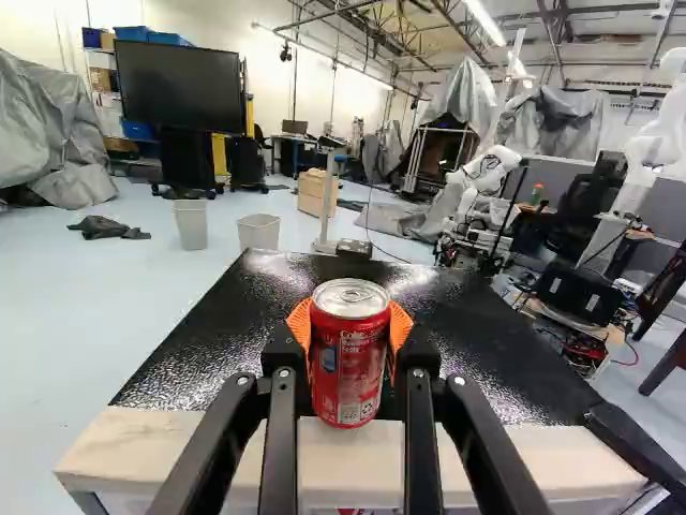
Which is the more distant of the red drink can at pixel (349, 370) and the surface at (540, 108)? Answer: the surface at (540, 108)
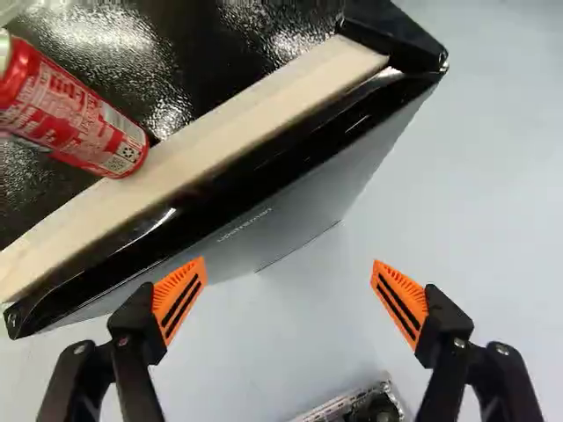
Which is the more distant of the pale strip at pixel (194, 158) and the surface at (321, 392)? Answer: the surface at (321, 392)
